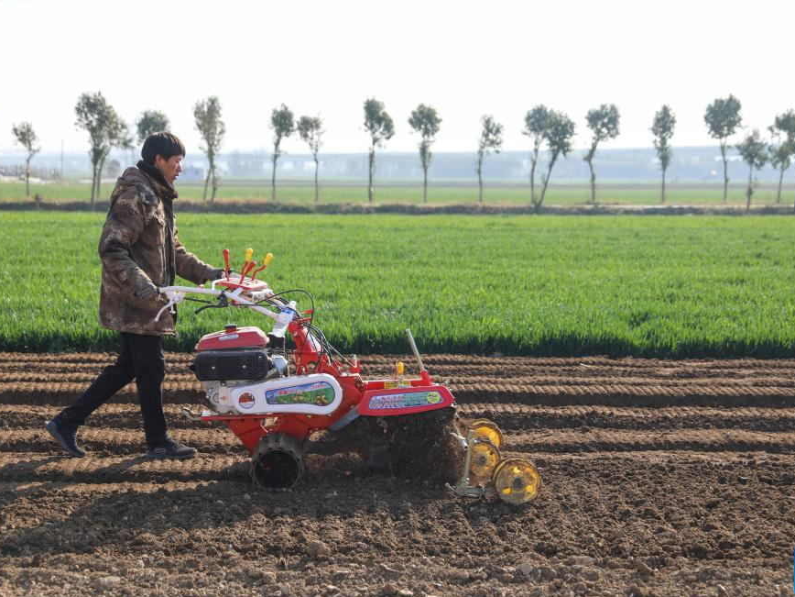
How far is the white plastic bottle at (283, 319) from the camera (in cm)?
491.0
